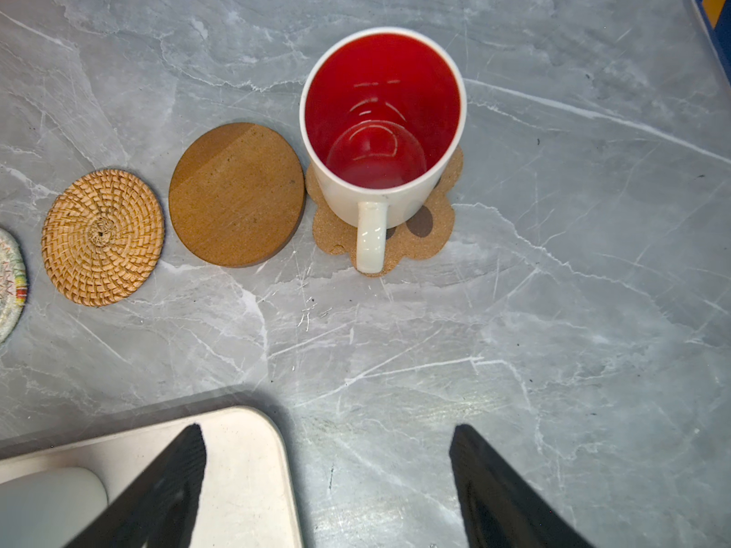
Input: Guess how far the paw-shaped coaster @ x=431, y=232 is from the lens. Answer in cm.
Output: 23.2 centimeters
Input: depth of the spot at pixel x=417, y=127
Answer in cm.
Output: 21.6 centimeters
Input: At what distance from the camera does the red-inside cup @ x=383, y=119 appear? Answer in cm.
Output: 22.2 centimeters
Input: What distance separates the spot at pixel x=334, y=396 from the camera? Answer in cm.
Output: 22.7 centimeters
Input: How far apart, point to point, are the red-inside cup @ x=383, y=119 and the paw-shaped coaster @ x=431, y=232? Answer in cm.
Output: 8.4 centimeters
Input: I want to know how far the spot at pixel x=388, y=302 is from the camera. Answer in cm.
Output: 23.4 centimeters
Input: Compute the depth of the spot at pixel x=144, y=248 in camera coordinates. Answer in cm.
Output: 22.9 centimeters
